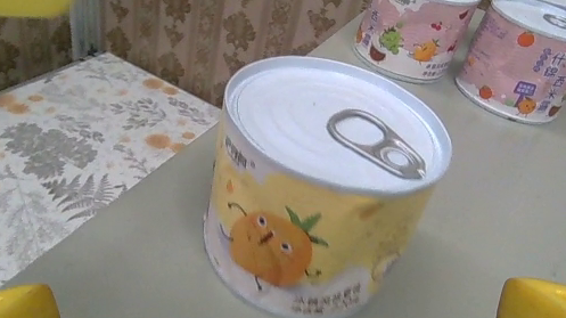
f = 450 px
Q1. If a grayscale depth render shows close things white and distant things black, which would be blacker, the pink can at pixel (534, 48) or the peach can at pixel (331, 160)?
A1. The pink can

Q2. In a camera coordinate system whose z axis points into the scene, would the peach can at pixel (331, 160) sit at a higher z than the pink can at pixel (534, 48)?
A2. No

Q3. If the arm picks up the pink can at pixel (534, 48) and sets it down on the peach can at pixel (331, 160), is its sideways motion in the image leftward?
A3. Yes

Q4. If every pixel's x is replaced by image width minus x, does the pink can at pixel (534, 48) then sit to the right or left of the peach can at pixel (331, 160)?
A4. Left

